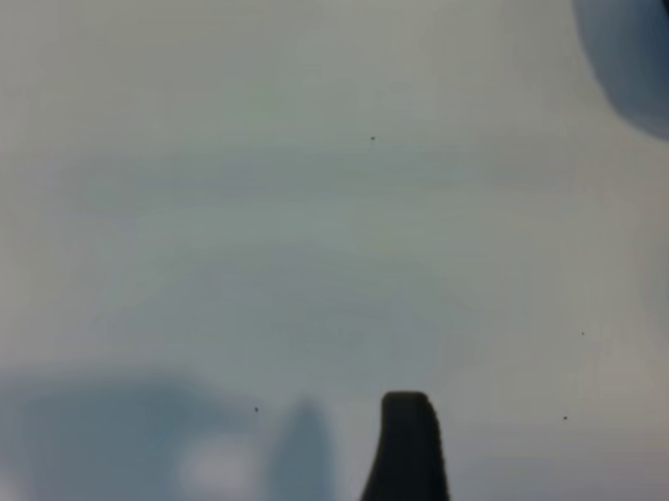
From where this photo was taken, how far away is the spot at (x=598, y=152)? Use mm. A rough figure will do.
324
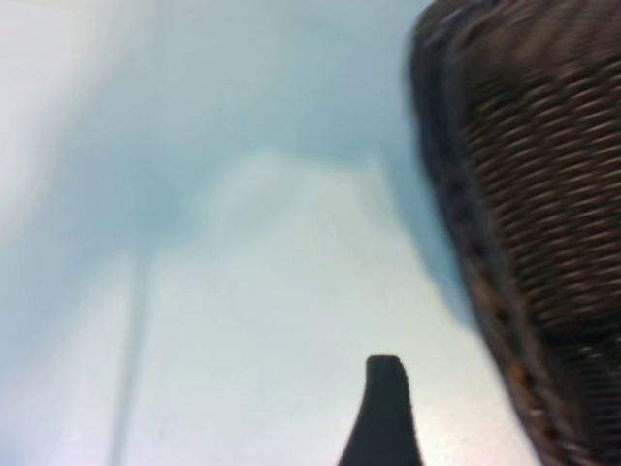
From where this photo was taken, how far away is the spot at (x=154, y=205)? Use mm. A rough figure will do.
235
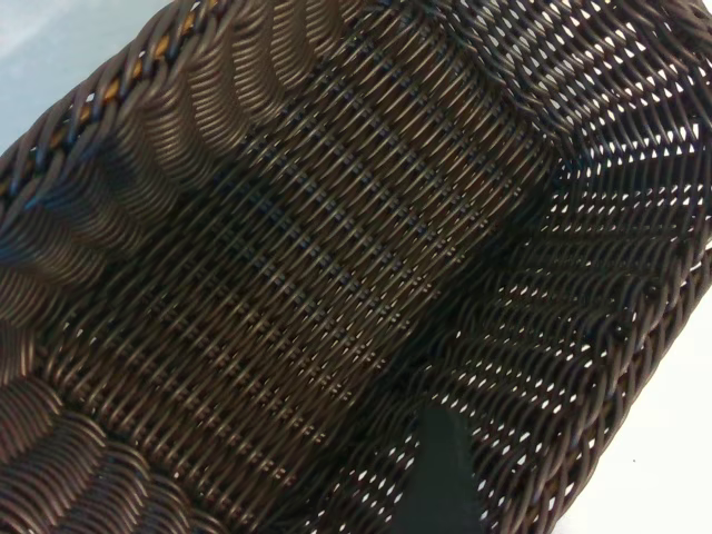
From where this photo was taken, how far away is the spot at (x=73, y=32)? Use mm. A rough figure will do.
267
